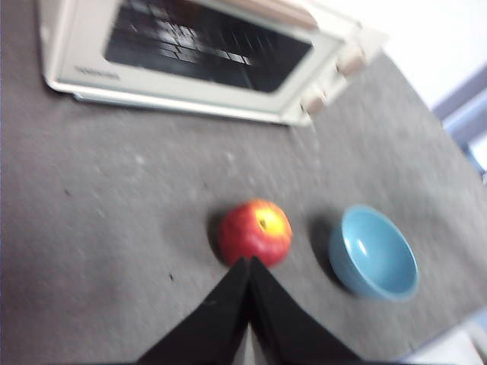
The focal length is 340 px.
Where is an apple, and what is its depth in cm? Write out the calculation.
Position in the image: (256, 230)
Endpoints: (217, 232), (291, 233)
Apparent size = √((291 - 217)² + (233 - 232)²) = 74 px
Physical size ≈ 7.8 cm
Depth = focal length · physical size / apparent size = 340 · 7.8 / 74 = 35.8 cm
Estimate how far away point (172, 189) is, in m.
0.38
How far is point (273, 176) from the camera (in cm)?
48.7
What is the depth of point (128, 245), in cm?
32.2
